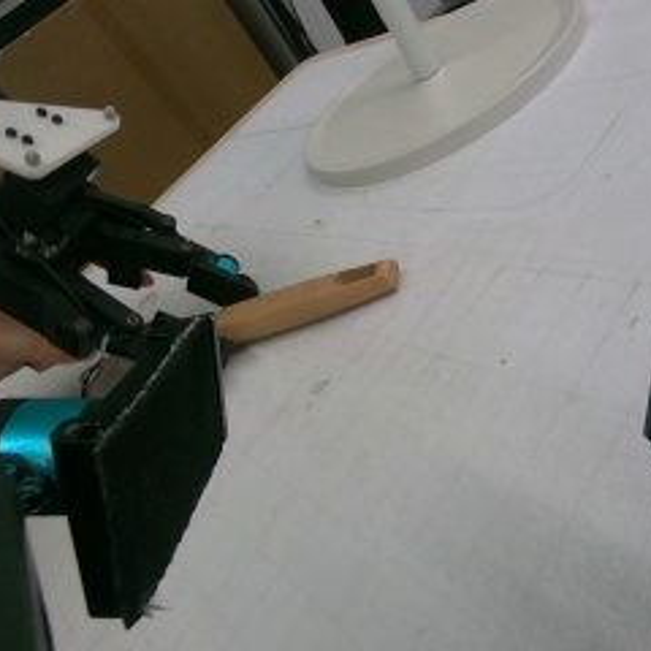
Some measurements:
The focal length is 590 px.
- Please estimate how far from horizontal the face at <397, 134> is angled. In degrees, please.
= 1
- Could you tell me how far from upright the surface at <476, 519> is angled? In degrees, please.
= 90
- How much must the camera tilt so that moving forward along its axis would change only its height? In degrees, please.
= 59
